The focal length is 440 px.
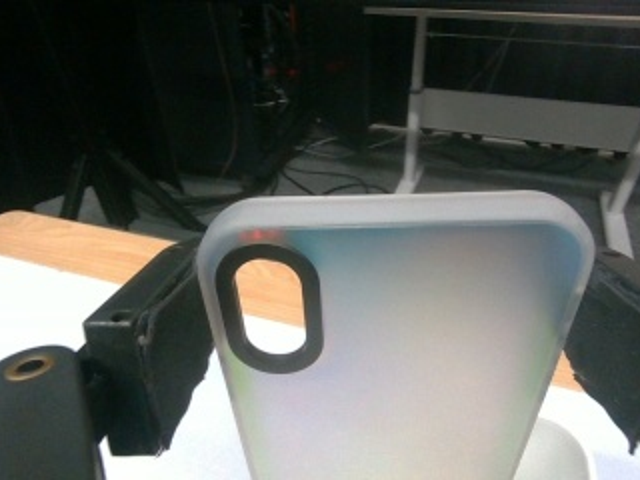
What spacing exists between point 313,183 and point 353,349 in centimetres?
175.3

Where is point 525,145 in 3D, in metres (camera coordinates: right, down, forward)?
(0.947, -0.439, 1.955)

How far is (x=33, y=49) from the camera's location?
128.2 centimetres

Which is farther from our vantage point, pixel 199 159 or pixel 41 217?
pixel 199 159

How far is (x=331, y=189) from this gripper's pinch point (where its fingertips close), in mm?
1669

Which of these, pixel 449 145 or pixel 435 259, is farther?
pixel 449 145

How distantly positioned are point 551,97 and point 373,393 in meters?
1.851

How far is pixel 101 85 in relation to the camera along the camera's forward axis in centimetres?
140.2

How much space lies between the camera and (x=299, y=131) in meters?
2.029

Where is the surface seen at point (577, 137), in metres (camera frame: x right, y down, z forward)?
(0.879, -0.352, 1.436)

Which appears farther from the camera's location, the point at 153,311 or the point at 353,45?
the point at 353,45

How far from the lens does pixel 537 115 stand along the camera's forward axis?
4.691 feet

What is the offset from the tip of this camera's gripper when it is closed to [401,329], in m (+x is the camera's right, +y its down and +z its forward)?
(0.000, 0.009, -0.037)

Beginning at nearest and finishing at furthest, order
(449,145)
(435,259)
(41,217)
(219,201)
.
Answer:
(435,259)
(41,217)
(219,201)
(449,145)

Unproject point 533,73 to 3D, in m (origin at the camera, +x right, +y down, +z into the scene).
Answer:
(0.792, -0.621, 1.568)

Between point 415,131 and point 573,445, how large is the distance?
4.907ft

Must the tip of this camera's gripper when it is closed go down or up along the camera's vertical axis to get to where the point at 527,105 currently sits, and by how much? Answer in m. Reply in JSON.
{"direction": "up", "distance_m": 0.458}

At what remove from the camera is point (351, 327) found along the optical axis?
0.245ft

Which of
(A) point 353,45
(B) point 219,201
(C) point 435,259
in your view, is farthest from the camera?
(B) point 219,201

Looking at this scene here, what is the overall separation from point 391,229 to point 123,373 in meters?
0.046

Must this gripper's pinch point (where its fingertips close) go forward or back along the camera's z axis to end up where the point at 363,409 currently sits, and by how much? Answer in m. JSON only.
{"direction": "back", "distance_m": 0.027}

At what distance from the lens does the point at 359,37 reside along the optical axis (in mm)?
1477

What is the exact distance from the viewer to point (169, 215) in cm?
168.1

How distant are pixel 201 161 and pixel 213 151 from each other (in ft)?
0.229

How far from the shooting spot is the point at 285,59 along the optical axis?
1910 millimetres

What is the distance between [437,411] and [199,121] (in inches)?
62.91

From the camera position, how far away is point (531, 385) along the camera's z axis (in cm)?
8.1
